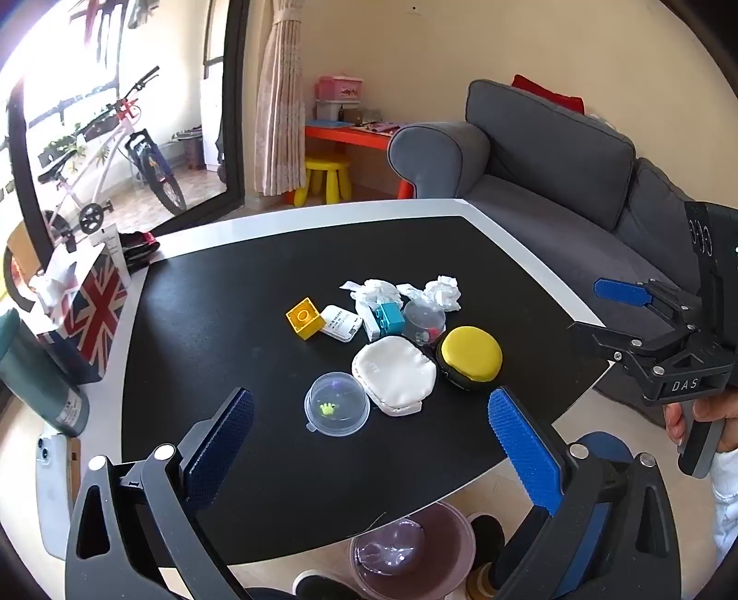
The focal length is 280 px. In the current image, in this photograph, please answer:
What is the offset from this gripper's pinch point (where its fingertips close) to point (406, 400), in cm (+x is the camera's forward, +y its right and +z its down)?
(12.0, 3.2, 4.5)

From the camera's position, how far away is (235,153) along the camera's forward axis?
1.21m

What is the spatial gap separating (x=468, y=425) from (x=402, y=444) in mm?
71

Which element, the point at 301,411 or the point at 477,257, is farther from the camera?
the point at 477,257

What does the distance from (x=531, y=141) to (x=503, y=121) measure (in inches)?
5.60

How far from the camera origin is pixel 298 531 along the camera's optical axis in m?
0.17

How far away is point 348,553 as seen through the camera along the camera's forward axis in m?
0.45

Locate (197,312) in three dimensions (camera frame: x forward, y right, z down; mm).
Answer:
(314, -224, -1)

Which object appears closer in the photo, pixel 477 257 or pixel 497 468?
pixel 477 257

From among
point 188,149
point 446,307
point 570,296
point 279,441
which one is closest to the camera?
point 279,441

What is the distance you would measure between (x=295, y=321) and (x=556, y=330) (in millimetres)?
374

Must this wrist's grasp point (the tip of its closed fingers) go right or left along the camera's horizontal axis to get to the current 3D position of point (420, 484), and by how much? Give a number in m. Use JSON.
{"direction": "right", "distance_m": 0.042}

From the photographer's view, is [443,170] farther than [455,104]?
No

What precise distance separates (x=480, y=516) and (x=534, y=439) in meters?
0.66

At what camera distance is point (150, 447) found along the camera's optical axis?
0.614 feet

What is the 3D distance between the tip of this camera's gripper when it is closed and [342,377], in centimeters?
14.4

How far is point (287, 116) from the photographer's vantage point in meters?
1.05

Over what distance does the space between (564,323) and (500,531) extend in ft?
1.63

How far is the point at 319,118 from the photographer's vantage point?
134.0cm

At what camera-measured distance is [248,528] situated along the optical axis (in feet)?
0.54

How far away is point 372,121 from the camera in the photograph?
135.6 cm

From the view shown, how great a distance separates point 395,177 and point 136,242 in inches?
61.11

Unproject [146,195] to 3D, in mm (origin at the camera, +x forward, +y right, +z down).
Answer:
(1516, -1727, -905)

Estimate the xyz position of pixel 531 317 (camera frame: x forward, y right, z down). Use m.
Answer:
(0.382, 0.240, 0.005)

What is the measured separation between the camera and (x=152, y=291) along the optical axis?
1.083 feet

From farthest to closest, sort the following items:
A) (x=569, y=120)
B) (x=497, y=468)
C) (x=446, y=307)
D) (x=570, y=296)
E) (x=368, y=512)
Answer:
(x=569, y=120) > (x=497, y=468) > (x=570, y=296) > (x=446, y=307) > (x=368, y=512)

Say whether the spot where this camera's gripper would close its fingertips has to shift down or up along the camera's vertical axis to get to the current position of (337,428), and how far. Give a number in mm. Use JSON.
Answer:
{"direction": "down", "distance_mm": 67}
